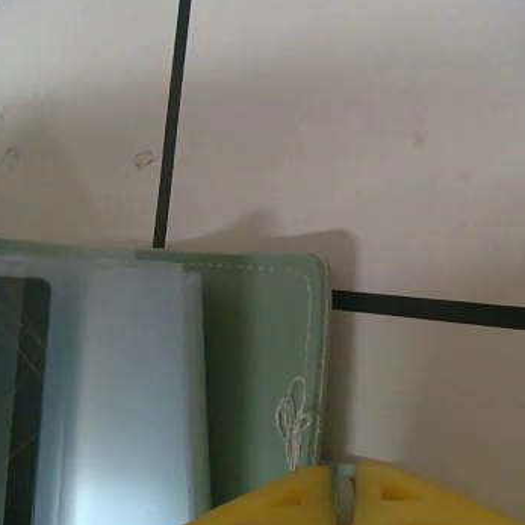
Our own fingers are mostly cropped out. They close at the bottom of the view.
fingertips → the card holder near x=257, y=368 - 4.1 centimetres
